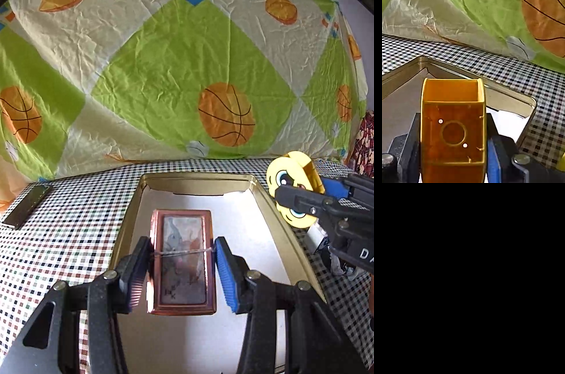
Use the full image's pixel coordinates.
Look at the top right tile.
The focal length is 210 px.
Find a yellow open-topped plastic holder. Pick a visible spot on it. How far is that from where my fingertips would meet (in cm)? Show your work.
Where the fingertips would meet: at (453, 122), depth ≈ 12.9 cm
Yellow open-topped plastic holder: at (453, 134), depth ≈ 9.9 cm
Ahead = object depth − fingertip depth = 9.9 − 12.9 = -3.0 cm
Right of the fingertips ≈ 0.0 cm
Down from the fingertips ≈ -0.3 cm
Total distance = √(ahead² + right² + down²) = √((-3.0)² + 0.0² + (-0.3)²) = 3.0 cm
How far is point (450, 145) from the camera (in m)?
0.10
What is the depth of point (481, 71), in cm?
40.0
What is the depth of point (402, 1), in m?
0.47
